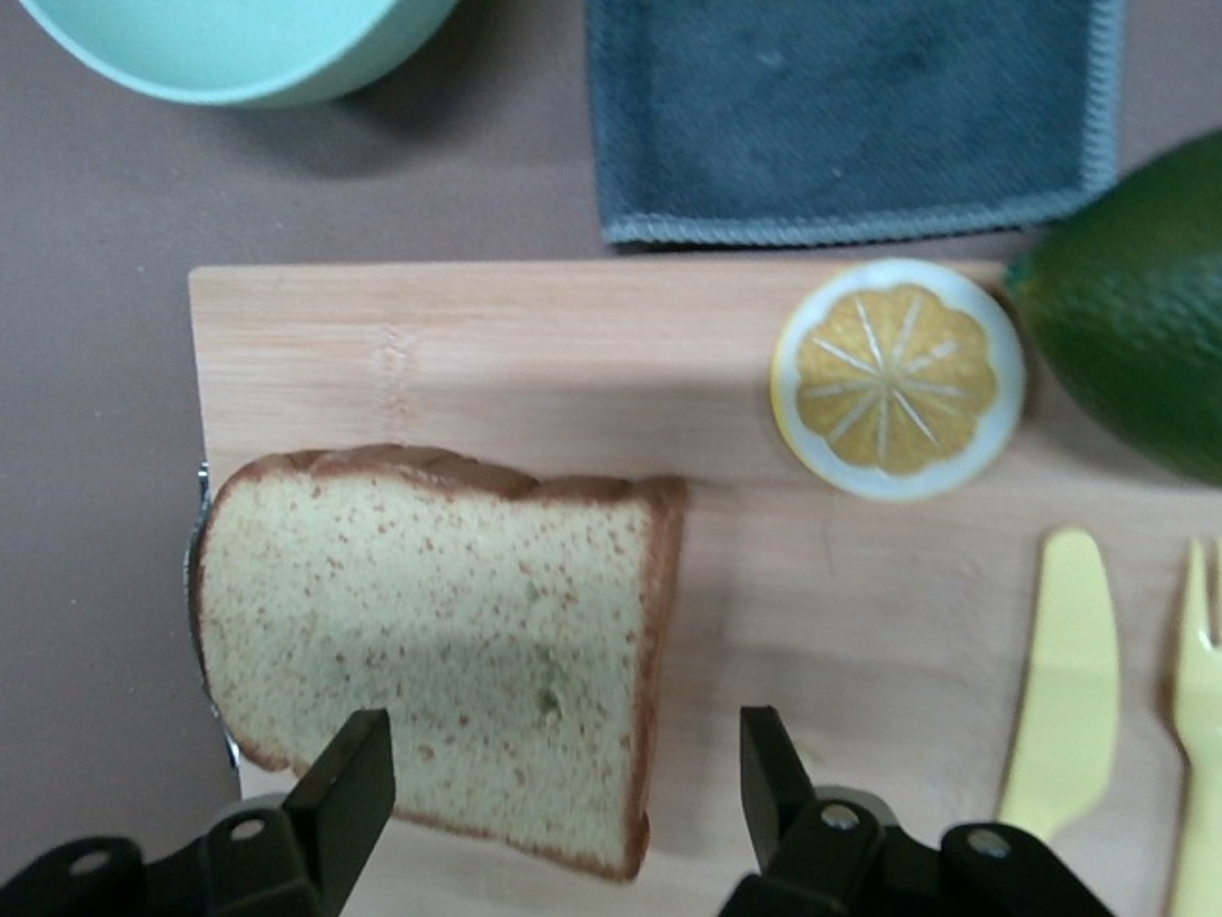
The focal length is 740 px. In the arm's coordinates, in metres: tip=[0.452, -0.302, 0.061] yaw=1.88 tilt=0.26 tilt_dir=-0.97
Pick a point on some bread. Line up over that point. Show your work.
Bread: at (468, 597)
Where the gripper would land: (606, 658)
Error right in the picture ≈ -0.040 m
Error up in the picture ≈ 0.014 m
Picture right, in the arm's axes = (cos(yaw), sin(yaw)) = (cos(1.88), sin(1.88)) = (-0.304, 0.953)
Picture up, in the arm's axes = (-sin(yaw), cos(yaw)) = (-0.953, -0.304)
Move = error right × picture right + error up × picture up = -0.040 × (-0.304, 0.953) + 0.014 × (-0.953, -0.304) = (-0.001, -0.042) m
Target = tip + move = (0.452, -0.302) + (-0.001, -0.042) = (0.451, -0.344) m
Length of the move = √((-0.001)² + (-0.042)²) = 0.042 m
Lined up before the move (within 0.02 m)? 0.042 ≥ 0.02, so no
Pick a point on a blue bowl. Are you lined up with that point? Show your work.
Blue bowl: at (197, 52)
Where the gripper would land: (606, 658)
Error right in the picture ≈ -0.106 m
Error up in the picture ≈ 0.160 m
Picture right, in the arm's axes = (cos(yaw), sin(yaw)) = (cos(1.88), sin(1.88)) = (-0.304, 0.953)
Picture up, in the arm's axes = (-sin(yaw), cos(yaw)) = (-0.953, -0.304)
Move = error right × picture right + error up × picture up = -0.106 × (-0.304, 0.953) + 0.160 × (-0.953, -0.304) = (-0.120, -0.150) m
Target = tip + move = (0.452, -0.302) + (-0.120, -0.150) = (0.332, -0.452) m
Length of the move = √((-0.120)² + (-0.150)²) = 0.192 m
Lined up (within 0.02 m)? 0.192 ≥ 0.02, so no
